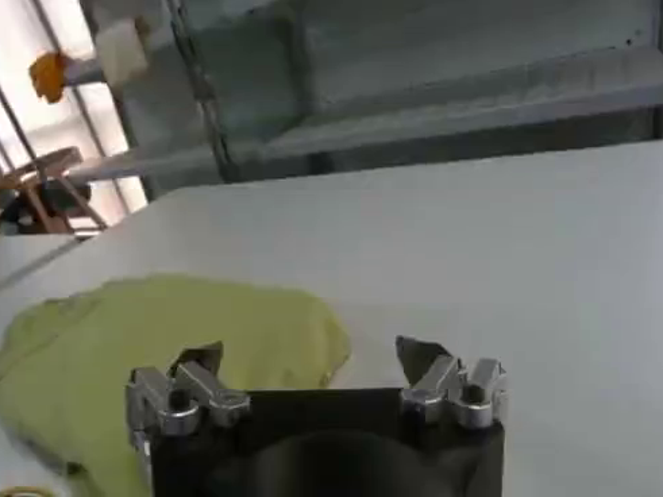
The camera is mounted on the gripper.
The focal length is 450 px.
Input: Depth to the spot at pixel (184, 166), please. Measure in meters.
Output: The distance between the camera and the spot at pixel (184, 166) comes out to 1.41 metres.
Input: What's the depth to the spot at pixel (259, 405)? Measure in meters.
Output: The camera is separated from the spot at pixel (259, 405) by 0.14 metres.
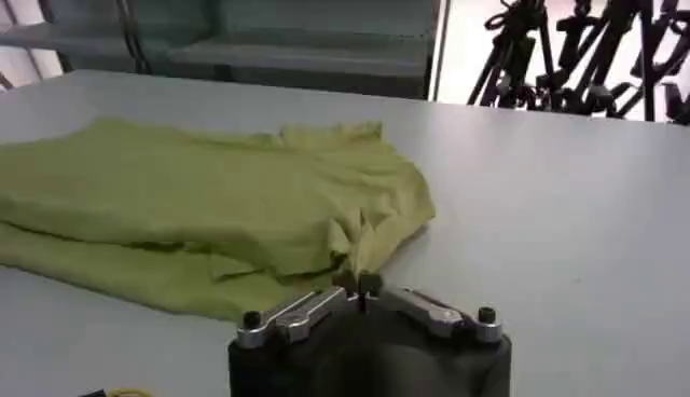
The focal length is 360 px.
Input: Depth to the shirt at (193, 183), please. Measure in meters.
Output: The distance between the camera and the shirt at (193, 183) comes out to 0.39 metres.
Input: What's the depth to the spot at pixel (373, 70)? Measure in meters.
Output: The camera is separated from the spot at pixel (373, 70) by 1.09 metres.
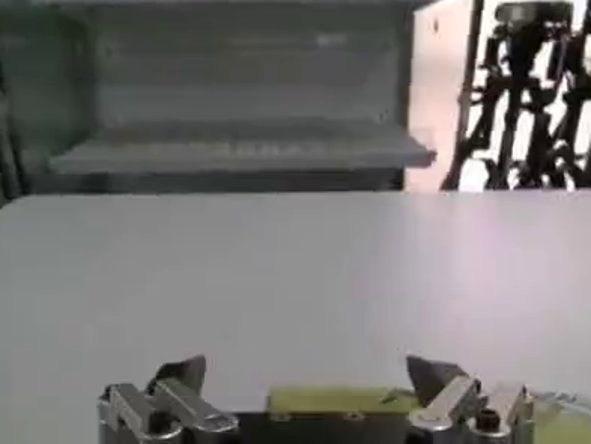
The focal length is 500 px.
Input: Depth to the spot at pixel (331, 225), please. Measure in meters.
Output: The distance between the camera and the spot at pixel (331, 225) comes out to 0.59 metres.
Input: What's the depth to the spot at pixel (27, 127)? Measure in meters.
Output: The camera is separated from the spot at pixel (27, 127) by 1.07 metres.
